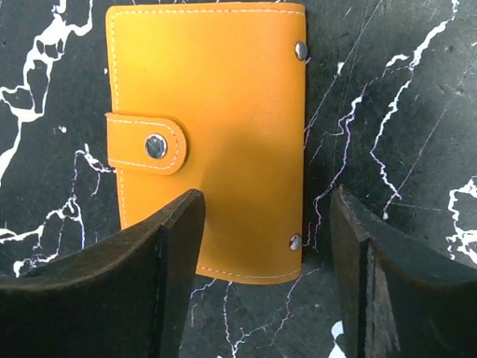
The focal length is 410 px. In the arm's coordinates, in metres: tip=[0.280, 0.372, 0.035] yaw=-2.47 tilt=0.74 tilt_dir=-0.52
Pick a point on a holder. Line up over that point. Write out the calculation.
Holder: pixel (207, 109)
Where the gripper would land: (264, 198)
Offset right in the picture ≈ -0.021 m
Offset up in the picture ≈ 0.032 m
Picture right, in the arm's axes = (cos(yaw), sin(yaw)) = (cos(-2.47), sin(-2.47)) = (-0.783, -0.622)
Picture up, in the arm's axes = (-sin(yaw), cos(yaw)) = (0.622, -0.783)
Move = offset right × picture right + offset up × picture up = -0.021 × (-0.783, -0.622) + 0.032 × (0.622, -0.783) = (0.036, -0.012) m
New position = tip + move = (0.280, 0.372) + (0.036, -0.012) = (0.316, 0.360) m
Length of the move = √(0.036² + (-0.012)²) = 0.038 m
Lined up to begin with (within 0.02 m)? 0.038 ≥ 0.02, so no
